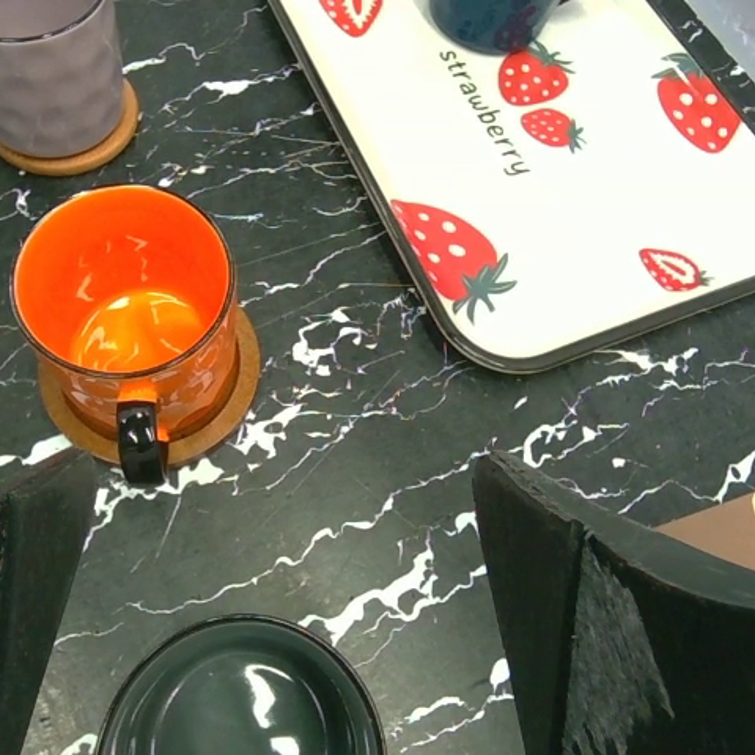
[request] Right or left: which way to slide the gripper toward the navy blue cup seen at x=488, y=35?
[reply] right
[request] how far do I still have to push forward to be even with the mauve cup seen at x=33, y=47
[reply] 239 millimeters
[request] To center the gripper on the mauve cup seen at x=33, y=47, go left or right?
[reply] left
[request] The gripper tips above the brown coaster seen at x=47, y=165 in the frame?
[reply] no
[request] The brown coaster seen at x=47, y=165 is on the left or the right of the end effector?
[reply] left
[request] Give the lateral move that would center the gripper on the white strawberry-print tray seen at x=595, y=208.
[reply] 184 millimeters to the right
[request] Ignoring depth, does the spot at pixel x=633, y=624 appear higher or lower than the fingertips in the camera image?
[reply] lower
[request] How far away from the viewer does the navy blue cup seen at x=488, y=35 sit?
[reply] 453 millimeters
